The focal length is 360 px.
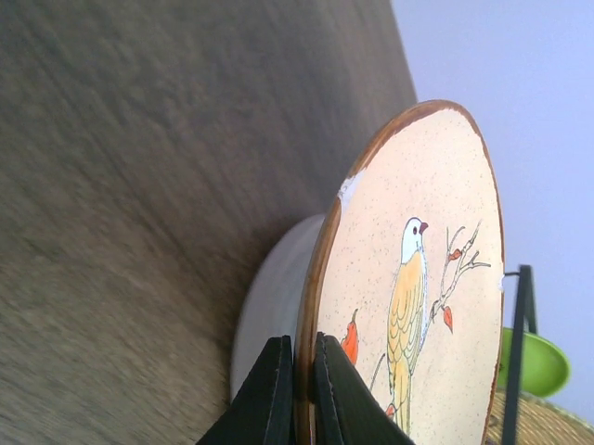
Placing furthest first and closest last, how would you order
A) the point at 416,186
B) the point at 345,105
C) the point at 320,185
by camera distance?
the point at 345,105 > the point at 320,185 > the point at 416,186

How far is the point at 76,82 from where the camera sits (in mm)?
138

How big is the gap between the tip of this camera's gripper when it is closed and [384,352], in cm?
5.6

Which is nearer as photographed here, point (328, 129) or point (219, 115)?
point (219, 115)

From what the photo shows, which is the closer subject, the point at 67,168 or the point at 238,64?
the point at 67,168

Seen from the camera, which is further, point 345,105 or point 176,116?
point 345,105

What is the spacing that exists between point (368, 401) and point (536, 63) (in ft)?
1.49

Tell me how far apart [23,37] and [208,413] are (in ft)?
0.58

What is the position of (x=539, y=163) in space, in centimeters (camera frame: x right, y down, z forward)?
(30.4, -7.9, 45.8)

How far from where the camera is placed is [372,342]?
13.1cm

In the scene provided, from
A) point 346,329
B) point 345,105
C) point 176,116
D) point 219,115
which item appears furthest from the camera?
point 345,105

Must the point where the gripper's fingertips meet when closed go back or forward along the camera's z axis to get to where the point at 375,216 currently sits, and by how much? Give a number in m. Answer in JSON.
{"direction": "forward", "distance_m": 0.027}

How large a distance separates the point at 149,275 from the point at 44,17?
10.6 centimetres

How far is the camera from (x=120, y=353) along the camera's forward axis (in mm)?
148

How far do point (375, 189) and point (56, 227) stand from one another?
11.5 cm

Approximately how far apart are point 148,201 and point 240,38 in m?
0.12

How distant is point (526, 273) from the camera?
36.2cm

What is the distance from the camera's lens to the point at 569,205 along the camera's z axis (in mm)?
476

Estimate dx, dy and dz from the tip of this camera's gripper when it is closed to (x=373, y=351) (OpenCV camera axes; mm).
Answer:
(26, 12, 38)

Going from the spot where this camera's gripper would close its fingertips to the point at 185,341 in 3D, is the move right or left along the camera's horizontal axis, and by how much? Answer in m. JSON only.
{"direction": "left", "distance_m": 0.056}

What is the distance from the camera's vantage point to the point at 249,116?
214 mm

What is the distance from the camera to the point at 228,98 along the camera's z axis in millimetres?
202

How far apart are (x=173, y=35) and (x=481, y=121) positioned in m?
0.41

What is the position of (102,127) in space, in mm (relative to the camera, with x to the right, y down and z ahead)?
(-80, -40, 145)

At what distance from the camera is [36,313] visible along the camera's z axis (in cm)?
12.5

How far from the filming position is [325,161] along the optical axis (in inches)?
11.05

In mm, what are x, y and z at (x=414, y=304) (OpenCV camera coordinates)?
(49, 34, 156)
